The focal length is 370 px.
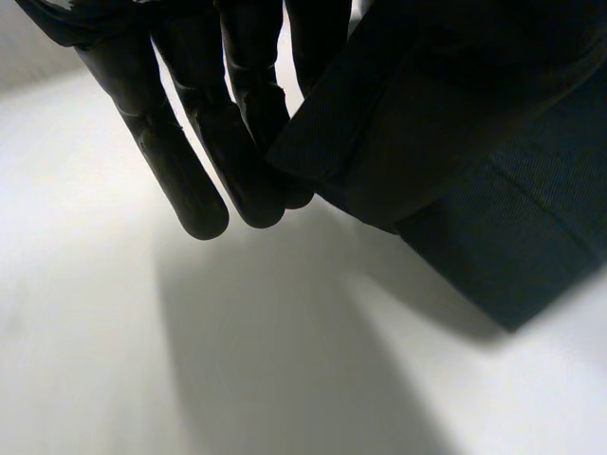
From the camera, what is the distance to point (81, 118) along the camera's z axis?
39.6cm

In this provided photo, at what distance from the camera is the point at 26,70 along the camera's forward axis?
23.37 inches

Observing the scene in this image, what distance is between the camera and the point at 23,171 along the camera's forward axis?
0.312 meters

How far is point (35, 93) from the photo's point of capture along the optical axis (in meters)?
0.563

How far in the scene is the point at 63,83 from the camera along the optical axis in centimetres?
57.4

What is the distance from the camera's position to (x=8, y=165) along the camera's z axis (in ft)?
1.080

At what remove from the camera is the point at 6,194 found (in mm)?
284

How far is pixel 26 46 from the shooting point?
578mm
